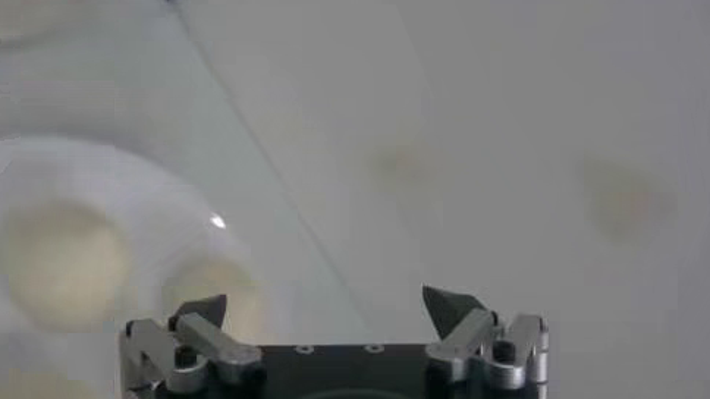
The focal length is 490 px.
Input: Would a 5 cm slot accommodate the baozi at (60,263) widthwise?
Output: Nope.
